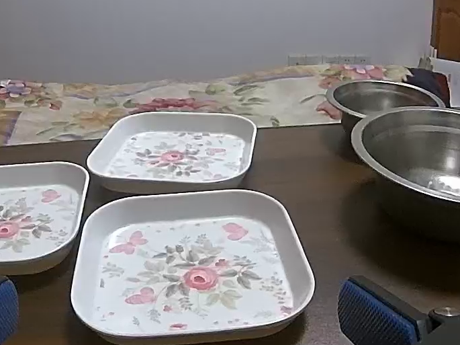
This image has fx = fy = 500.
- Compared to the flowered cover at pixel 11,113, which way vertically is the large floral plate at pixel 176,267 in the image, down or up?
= down
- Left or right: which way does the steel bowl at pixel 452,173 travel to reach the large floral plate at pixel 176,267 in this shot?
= left
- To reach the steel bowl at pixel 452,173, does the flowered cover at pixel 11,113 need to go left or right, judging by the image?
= right
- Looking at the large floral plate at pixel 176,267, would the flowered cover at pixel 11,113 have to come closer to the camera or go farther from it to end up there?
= closer
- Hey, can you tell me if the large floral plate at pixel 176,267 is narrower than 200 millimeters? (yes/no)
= Yes.
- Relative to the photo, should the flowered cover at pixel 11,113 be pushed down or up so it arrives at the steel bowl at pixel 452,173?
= down
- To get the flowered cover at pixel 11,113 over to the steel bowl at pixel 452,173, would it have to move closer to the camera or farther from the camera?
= closer
